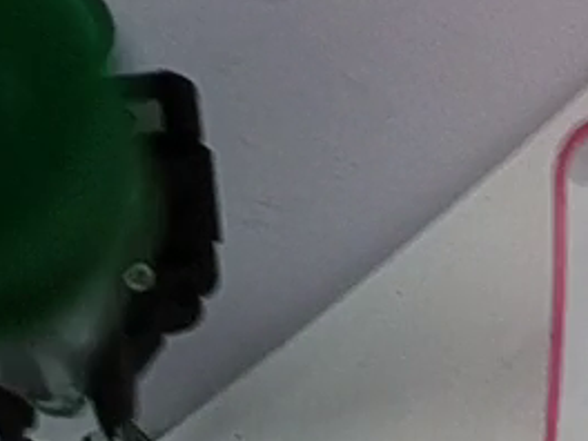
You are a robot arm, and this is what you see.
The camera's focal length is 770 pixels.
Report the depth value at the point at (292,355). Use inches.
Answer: 28.6 inches
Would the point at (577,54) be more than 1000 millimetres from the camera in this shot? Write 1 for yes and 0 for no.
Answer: 0
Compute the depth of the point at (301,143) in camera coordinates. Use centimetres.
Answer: 72.3 centimetres
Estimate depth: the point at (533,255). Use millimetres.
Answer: 635 millimetres
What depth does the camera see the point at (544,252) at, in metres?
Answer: 0.629 metres
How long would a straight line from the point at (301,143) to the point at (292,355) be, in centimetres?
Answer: 20.0 centimetres
